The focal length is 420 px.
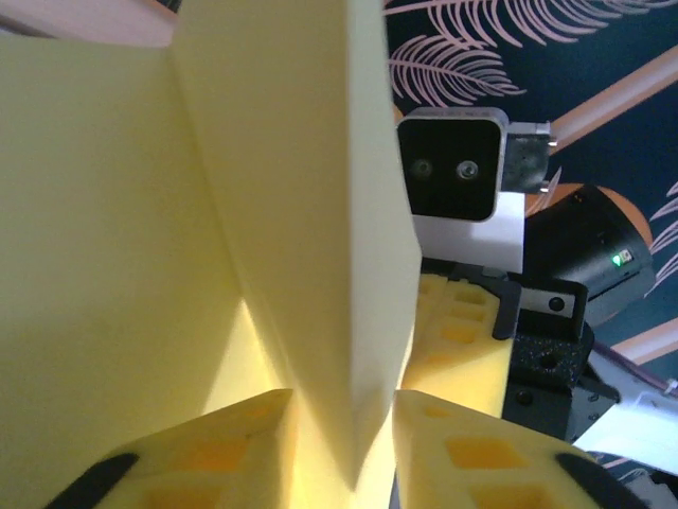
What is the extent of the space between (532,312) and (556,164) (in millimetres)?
569

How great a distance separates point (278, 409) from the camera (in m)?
0.08

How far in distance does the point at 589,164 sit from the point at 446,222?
58.3cm

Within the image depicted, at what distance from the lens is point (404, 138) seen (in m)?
0.17

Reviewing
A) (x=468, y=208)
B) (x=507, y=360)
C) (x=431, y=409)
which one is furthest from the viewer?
(x=468, y=208)

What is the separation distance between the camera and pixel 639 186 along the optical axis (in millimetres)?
622

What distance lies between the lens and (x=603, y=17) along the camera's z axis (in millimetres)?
607

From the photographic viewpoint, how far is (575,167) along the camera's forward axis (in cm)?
64.4

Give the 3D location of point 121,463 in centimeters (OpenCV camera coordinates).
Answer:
(-3.2, 3.1, 6.2)

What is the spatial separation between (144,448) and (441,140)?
0.473ft

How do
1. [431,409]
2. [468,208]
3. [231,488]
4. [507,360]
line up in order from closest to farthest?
[231,488] → [431,409] → [507,360] → [468,208]

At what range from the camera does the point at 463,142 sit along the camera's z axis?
0.531ft

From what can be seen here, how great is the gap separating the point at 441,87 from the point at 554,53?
17.2 centimetres

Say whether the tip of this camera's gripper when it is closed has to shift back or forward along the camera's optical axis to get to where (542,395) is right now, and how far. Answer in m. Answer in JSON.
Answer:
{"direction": "forward", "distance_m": 0.071}

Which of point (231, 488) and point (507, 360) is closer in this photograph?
point (231, 488)

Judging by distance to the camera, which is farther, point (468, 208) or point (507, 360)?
point (468, 208)

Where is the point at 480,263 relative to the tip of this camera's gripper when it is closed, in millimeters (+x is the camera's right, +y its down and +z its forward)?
(63, -31, 94)

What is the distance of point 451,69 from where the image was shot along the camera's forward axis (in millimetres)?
676

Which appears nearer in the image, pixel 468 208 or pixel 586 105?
pixel 468 208

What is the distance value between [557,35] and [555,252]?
1.847 ft

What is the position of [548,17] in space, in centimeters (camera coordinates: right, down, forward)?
(31.9, -36.1, 62.6)

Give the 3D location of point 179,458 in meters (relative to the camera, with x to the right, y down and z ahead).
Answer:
(-0.025, 0.031, 0.065)

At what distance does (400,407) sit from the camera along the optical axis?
8.4 cm

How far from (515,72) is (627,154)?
208mm

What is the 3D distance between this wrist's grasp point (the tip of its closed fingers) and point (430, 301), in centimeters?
6.2

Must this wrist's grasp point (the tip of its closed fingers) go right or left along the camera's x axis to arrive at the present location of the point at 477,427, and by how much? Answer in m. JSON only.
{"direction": "right", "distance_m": 0.023}

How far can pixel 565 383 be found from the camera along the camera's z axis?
0.542 ft
